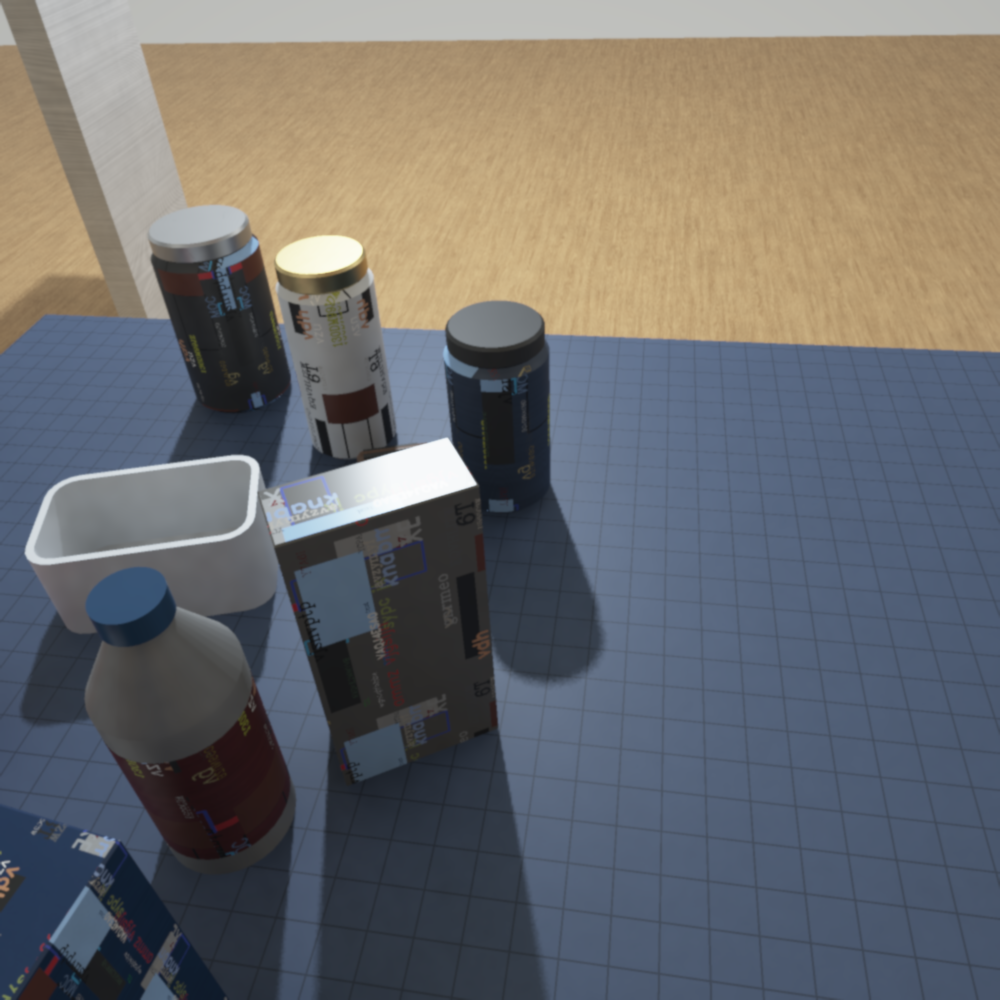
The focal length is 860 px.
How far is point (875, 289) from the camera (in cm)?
223.8
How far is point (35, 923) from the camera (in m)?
0.204
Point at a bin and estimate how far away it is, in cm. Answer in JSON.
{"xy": [153, 519], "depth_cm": 57.7}
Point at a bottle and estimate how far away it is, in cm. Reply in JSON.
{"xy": [186, 725], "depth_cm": 33.9}
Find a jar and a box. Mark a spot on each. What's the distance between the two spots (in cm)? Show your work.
Jar: pixel (220, 307), depth: about 63.6 cm
Box: pixel (390, 603), depth: about 37.3 cm
Gap across the image: about 24.7 cm
Depth gap = 63.6 - 37.3 = 26.3 cm
Straight-line distance = sqrt(gap across the image^2 + depth gap^2) = sqrt(24.7^2 + 26.3^2) = 36.1 cm
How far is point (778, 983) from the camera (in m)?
0.363
